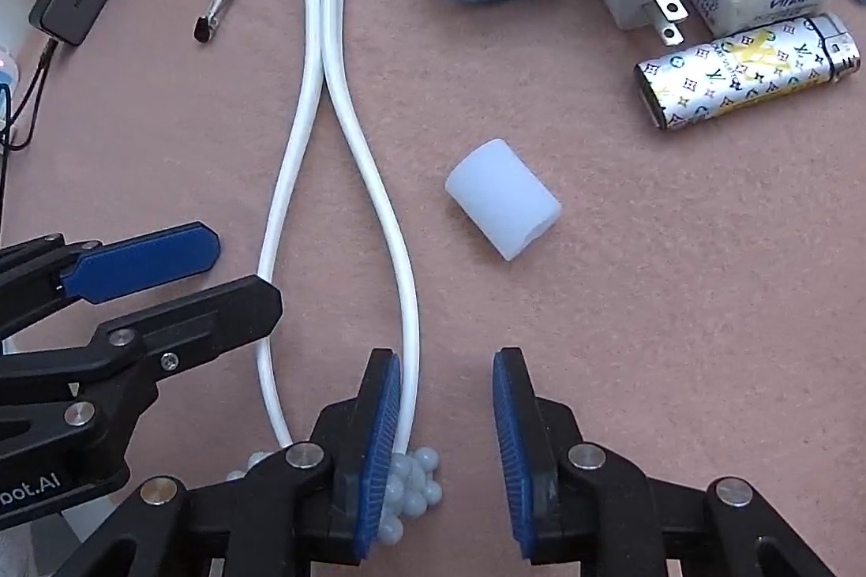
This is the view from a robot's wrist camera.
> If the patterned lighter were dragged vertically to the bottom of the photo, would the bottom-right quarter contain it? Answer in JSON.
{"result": "yes"}
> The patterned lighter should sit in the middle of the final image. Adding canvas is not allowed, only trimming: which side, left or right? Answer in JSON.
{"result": "left"}
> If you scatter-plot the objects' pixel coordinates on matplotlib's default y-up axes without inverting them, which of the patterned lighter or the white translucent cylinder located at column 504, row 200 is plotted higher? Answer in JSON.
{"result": "the white translucent cylinder"}
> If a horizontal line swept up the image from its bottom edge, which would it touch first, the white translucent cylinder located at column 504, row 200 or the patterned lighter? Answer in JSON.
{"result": "the white translucent cylinder"}
